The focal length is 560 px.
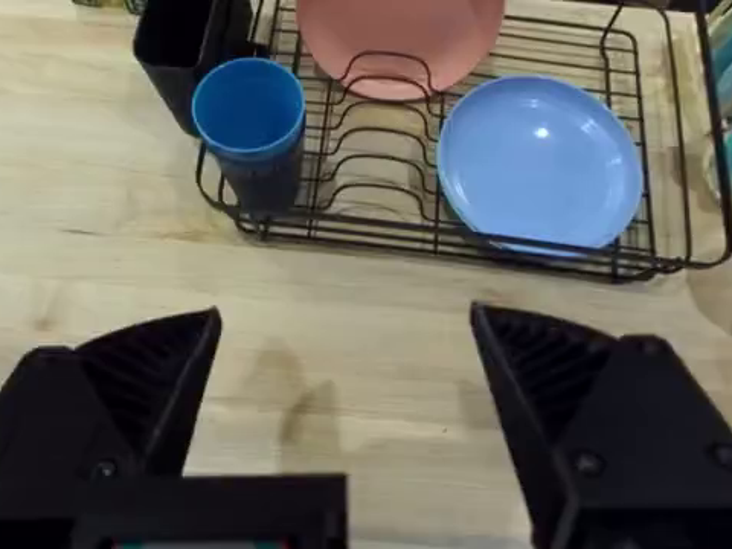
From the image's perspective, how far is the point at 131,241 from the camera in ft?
1.575

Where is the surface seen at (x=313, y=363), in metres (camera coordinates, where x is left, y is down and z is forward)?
(0.044, 0.074, 0.460)

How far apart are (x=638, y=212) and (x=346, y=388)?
1.037 feet

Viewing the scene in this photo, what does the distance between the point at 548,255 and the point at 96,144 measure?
0.415m

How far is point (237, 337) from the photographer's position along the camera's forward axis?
1.514 feet

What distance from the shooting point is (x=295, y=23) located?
1.863 feet

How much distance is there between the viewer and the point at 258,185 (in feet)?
1.326

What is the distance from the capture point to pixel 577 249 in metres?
0.413

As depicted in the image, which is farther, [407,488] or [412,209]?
[412,209]

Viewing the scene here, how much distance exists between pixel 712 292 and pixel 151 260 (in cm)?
49.5

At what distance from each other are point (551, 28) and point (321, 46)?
0.838 ft

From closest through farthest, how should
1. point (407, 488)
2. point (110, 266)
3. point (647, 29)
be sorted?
point (407, 488) < point (110, 266) < point (647, 29)

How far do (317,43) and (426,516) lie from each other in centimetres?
41.4

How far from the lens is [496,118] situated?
0.514m

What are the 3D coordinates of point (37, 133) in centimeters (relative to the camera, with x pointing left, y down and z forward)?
(30.8, -13.2, 50.6)

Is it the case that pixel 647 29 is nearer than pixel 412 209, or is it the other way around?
pixel 412 209

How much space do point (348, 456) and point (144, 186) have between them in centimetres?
29.8

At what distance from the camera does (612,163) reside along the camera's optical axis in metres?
0.504

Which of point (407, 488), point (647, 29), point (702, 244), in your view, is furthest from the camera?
point (647, 29)

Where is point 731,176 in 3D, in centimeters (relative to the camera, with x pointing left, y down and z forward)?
(-33.4, -9.1, 52.8)

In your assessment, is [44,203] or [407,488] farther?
[44,203]

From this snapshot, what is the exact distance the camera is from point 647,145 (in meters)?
0.557

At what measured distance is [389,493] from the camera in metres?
0.434
